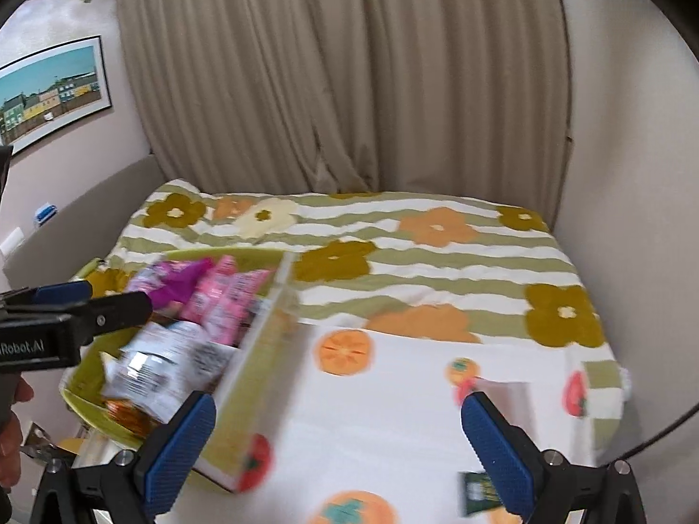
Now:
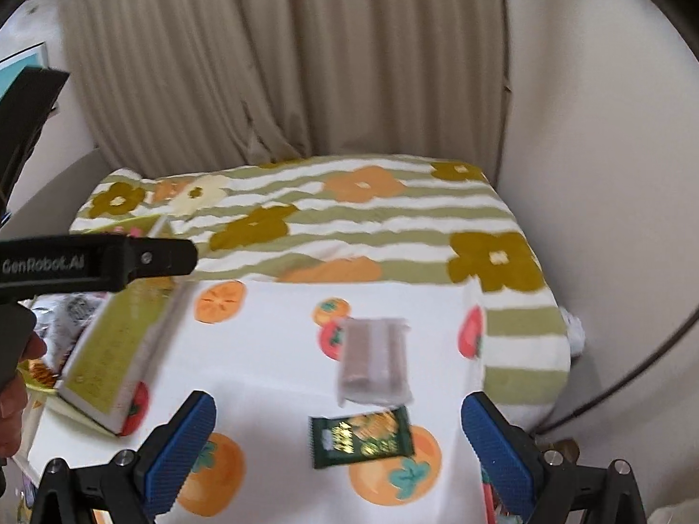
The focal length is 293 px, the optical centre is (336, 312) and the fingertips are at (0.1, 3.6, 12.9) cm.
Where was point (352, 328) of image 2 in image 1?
[493, 391]
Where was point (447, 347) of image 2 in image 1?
[557, 407]
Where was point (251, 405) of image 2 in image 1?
[398, 463]
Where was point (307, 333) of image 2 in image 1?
[442, 391]
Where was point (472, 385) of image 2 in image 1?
[582, 441]
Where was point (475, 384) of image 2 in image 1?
[585, 440]
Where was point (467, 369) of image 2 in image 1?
[575, 426]
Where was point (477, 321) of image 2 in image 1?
[580, 385]
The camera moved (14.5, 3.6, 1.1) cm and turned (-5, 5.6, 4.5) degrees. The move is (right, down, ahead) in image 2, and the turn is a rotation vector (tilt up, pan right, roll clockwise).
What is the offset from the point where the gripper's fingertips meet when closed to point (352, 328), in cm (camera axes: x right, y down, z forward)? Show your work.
In image 1: (493, 391)
Lens distortion: too large to triangulate
Depth ≈ 31.6 cm
Right of the camera = (x − centre x) × depth ÷ focal length = (352 − 336) × 31.6 ÷ 293 = 1.7 cm
Down from the camera = (y − centre y) × depth ÷ focal length = (328 − 312) × 31.6 ÷ 293 = 1.7 cm
From the fingertips = (right, down, depth) − fingertips = (1.7, 1.7, 31.6) − (0.1, 3.6, 12.9) = (1.6, -1.9, 18.7) cm
Between the fingers? no
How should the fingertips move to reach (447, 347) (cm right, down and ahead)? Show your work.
In image 1: (557, 407)
Lens distortion: too large to triangulate
Depth ≈ 31.9 cm
Right of the camera ≈ 12.8 cm
Down from the camera ≈ 4.1 cm
From the fingertips = (right, down, depth) − fingertips = (12.8, 4.1, 31.9) − (0.1, 3.6, 12.9) = (12.7, 0.5, 19.0) cm
Between the fingers? no
